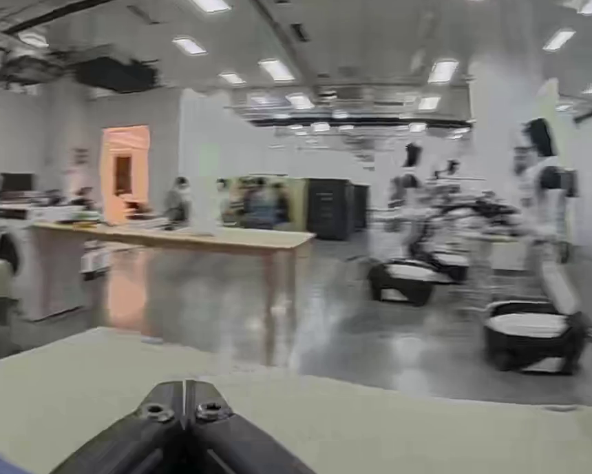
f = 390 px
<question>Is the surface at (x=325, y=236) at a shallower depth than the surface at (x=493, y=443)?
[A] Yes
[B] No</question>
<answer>[B] No</answer>
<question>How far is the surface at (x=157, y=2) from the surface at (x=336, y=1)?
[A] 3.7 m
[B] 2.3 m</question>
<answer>[A] 3.7 m</answer>
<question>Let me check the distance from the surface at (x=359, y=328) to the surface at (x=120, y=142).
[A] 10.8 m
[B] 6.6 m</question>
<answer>[B] 6.6 m</answer>
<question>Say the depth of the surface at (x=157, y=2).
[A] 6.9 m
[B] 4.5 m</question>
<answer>[A] 6.9 m</answer>
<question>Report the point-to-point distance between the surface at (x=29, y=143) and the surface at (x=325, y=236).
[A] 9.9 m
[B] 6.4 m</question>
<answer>[B] 6.4 m</answer>
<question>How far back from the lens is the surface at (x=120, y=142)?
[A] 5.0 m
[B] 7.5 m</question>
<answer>[B] 7.5 m</answer>
